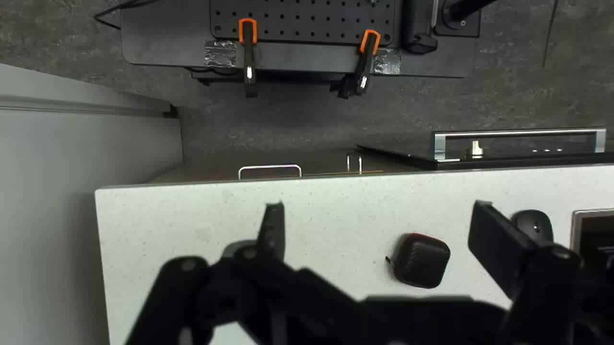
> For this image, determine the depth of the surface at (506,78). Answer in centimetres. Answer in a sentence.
The camera is 133.7 cm from the surface at (506,78).
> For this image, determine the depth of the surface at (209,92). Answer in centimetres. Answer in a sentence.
The camera is 122.6 cm from the surface at (209,92).
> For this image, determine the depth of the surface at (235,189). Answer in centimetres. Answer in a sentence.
The camera is 49.4 cm from the surface at (235,189).
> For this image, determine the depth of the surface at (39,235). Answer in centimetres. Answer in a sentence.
The camera is 46.1 cm from the surface at (39,235).
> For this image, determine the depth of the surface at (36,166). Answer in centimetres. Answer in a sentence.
The camera is 46.5 cm from the surface at (36,166).
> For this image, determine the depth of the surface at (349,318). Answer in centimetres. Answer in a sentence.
The camera is 8.0 cm from the surface at (349,318).
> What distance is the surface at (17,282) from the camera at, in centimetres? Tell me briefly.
Maybe 42.5 cm.
